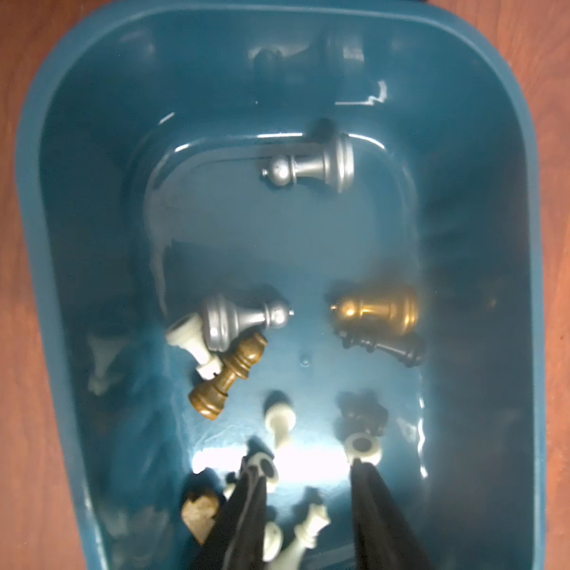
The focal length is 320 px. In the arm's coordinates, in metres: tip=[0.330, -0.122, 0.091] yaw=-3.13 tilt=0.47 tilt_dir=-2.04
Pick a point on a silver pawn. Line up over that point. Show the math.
Silver pawn: at (228, 319)
Going straight down, the gripper lands at: (281, 384)
Offset right in the picture ≈ -0.026 m
Offset up in the picture ≈ 0.035 m
Picture right, in the arm's axes = (cos(yaw), sin(yaw)) = (cos(-3.13), sin(-3.13)) = (-1.000, -0.012)
Picture up, in the arm's axes = (-sin(yaw), cos(yaw)) = (0.012, -1.000)
Move = offset right · picture right + offset up · picture up = -0.026 · (-1.000, -0.012) + 0.035 · (0.012, -1.000) = (0.026, -0.035) m
Goal = tip + move = (0.330, -0.122) + (0.026, -0.035) = (0.356, -0.157) m
Distance to move = √(0.026² + (-0.035)²) = 0.044 m
Already lined up (within 0.02 m)? 0.044 ≥ 0.02, so no
